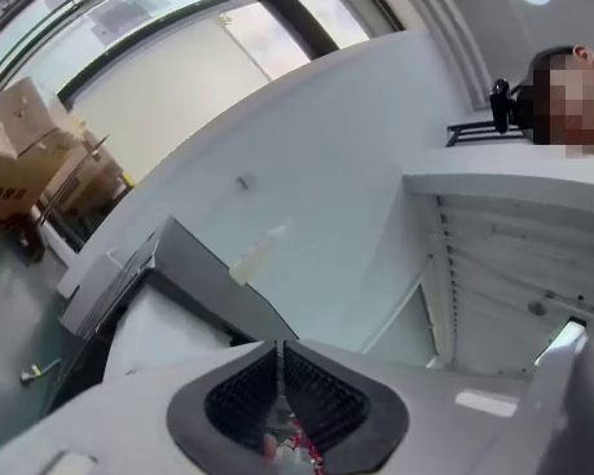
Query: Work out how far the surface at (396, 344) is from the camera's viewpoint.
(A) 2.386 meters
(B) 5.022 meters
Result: A
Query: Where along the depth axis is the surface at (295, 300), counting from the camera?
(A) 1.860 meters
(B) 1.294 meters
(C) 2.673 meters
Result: B
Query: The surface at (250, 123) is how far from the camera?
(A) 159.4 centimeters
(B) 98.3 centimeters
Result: B
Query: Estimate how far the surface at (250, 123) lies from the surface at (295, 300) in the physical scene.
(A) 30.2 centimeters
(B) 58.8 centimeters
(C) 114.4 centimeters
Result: C
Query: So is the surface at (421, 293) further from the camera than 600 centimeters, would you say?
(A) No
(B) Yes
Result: A
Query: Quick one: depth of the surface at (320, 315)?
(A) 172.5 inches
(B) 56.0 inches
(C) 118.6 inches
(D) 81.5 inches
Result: B
